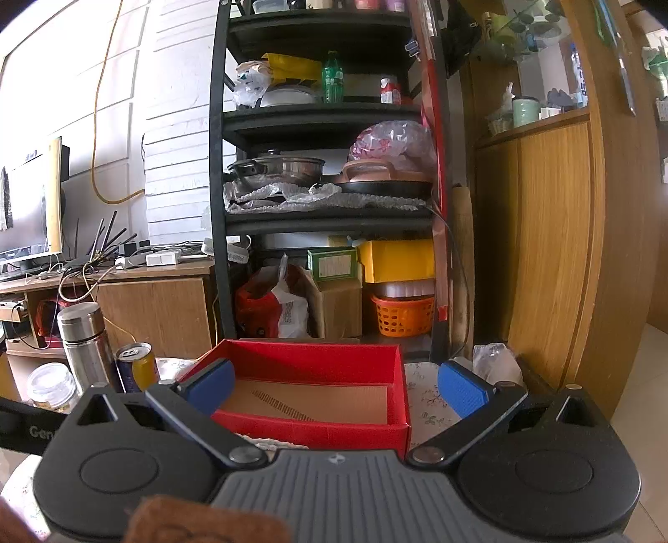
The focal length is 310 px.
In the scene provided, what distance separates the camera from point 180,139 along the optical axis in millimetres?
929

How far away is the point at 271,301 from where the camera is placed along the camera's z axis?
814 mm

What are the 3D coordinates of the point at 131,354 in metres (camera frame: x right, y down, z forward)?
(-0.261, 0.082, 0.327)

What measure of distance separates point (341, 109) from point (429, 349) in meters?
0.67

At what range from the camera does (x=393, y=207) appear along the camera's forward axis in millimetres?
706

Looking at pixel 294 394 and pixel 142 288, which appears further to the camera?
pixel 142 288

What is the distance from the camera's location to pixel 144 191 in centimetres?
103.2

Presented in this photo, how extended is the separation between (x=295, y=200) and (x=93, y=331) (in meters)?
0.52

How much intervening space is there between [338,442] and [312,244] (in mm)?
908

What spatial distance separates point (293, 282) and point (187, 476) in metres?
0.89

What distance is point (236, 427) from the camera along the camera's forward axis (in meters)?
0.30

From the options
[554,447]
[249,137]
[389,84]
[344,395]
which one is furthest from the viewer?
[249,137]

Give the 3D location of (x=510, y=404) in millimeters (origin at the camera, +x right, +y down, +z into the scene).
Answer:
(47, 31, 71)

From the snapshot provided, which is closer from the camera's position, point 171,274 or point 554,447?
point 554,447

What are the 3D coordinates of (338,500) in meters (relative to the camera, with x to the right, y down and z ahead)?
(0.000, 0.036, 0.045)

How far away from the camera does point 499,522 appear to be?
35mm

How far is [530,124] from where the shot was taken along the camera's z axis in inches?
24.11

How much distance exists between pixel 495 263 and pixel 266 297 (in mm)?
705

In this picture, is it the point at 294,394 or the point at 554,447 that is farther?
the point at 294,394

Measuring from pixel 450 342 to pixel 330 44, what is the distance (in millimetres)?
955

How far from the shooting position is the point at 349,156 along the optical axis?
28.80 inches

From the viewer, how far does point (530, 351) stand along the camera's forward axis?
703 mm

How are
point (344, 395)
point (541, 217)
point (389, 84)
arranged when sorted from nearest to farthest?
point (344, 395), point (541, 217), point (389, 84)
